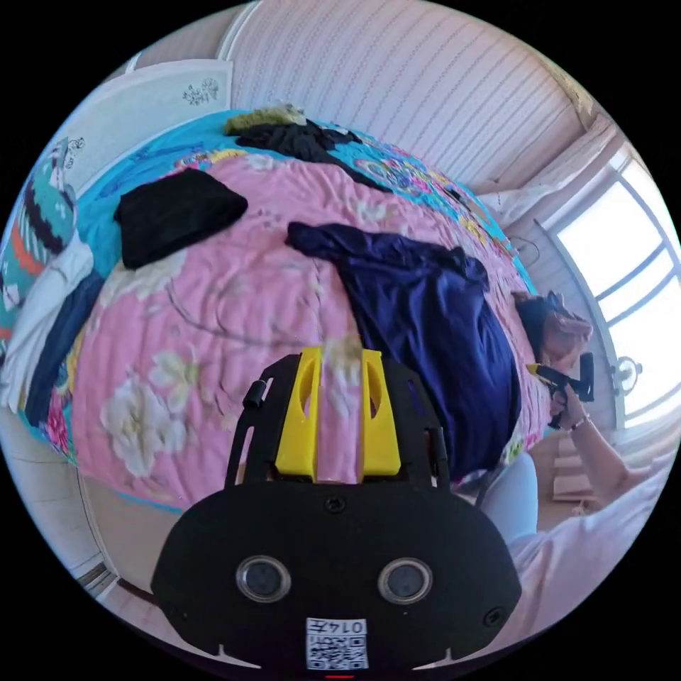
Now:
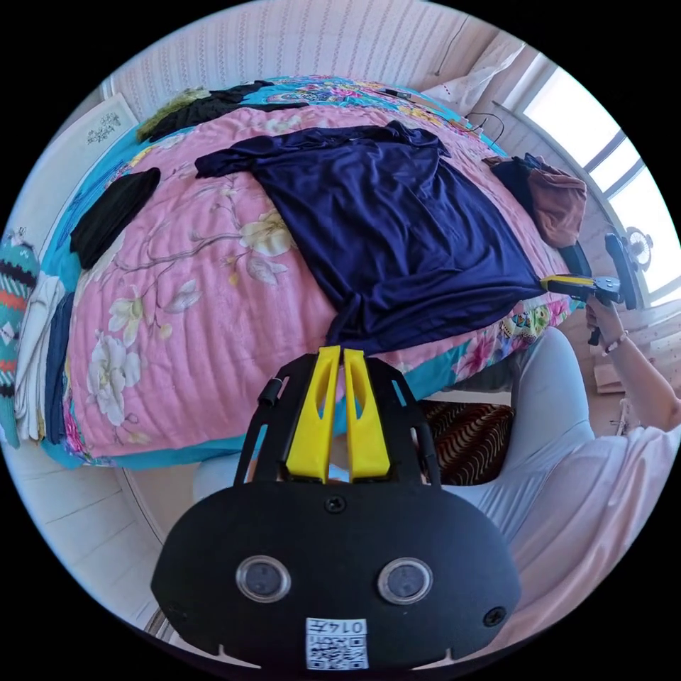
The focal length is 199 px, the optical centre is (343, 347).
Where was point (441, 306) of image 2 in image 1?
[453, 449]
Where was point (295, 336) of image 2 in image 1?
[353, 464]
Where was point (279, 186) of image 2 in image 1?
[364, 305]
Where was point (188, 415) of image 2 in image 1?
hidden
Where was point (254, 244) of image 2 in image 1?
[333, 365]
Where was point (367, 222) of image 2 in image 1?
[424, 371]
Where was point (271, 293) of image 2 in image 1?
[343, 424]
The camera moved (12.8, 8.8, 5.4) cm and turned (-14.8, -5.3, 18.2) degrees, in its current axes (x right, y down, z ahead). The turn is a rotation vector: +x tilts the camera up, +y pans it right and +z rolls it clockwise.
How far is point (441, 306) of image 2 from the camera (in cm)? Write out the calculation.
Match in image 1: (453, 449)
Lens distortion: too large to triangulate
Estimated depth ≈ 25.6 cm
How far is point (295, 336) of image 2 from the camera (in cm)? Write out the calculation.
Match in image 1: (353, 464)
Lens distortion: too large to triangulate
Estimated depth ≈ 21.4 cm
